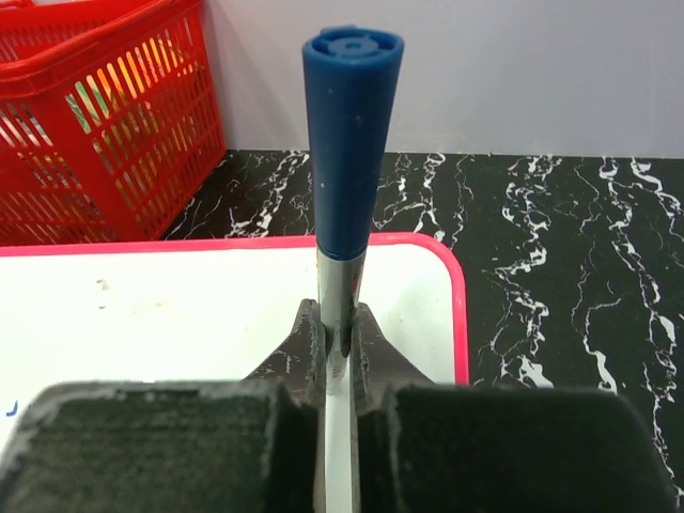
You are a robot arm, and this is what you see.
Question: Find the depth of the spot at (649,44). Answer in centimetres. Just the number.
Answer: 45.3

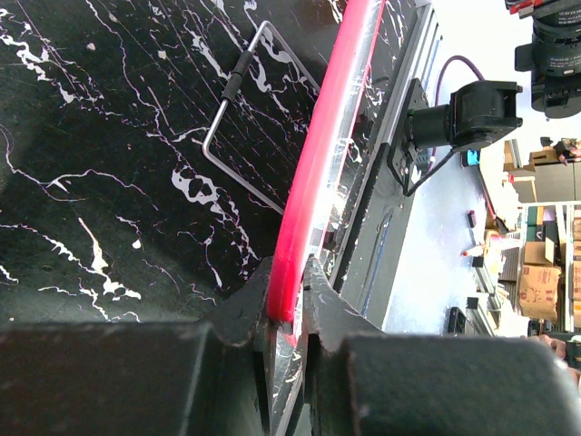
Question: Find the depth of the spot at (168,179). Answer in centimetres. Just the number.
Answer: 25.4

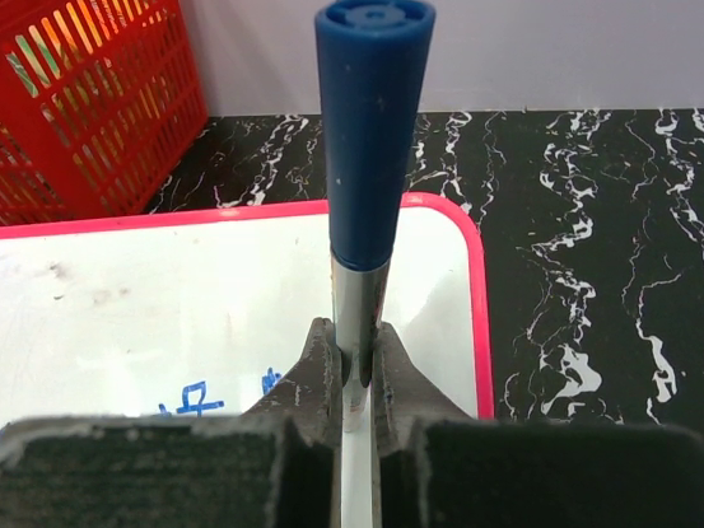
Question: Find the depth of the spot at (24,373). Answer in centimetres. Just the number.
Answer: 22.9

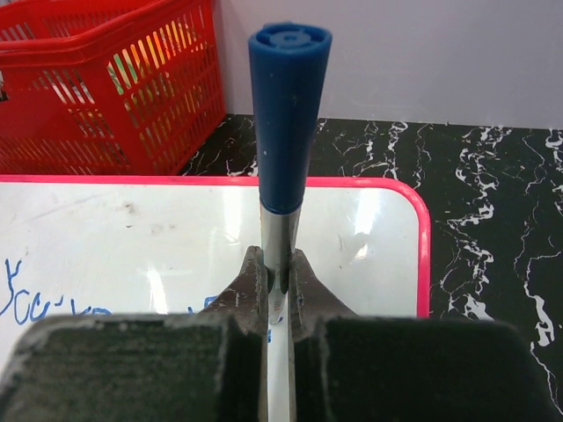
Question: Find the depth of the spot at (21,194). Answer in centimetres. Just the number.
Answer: 26.1

